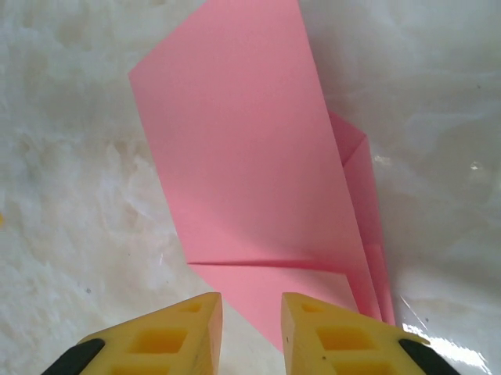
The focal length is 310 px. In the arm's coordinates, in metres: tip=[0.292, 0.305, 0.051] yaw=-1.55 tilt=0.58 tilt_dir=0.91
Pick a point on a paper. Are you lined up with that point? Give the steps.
Paper: pixel (236, 120)
Where the gripper would land: (294, 267)
Offset right in the picture ≈ -0.025 m
Offset up in the picture ≈ 0.061 m
Picture right, in the arm's axes = (cos(yaw), sin(yaw)) = (cos(-1.55), sin(-1.55)) = (0.021, -1.000)
Picture up, in the arm's axes = (-sin(yaw), cos(yaw)) = (1.000, 0.021)
Move = offset right × picture right + offset up × picture up = -0.025 × (0.021, -1.000) + 0.061 × (1.000, 0.021) = (0.060, 0.026) m
Target = tip + move = (0.292, 0.305) + (0.060, 0.026) = (0.352, 0.331) m
Length of the move = √(0.060² + 0.026²) = 0.065 m
Lined up (within 0.02 m)? 0.065 ≥ 0.02, so no
